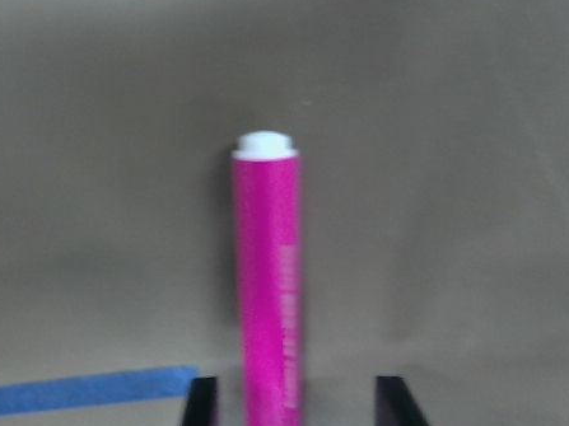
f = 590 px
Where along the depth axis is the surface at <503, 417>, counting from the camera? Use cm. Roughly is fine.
17
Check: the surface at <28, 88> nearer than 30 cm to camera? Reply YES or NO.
YES
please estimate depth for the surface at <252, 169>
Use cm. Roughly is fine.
15
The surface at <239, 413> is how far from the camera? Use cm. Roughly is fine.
18
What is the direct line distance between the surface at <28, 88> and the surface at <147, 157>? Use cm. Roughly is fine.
4
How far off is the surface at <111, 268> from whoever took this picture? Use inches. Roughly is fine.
7
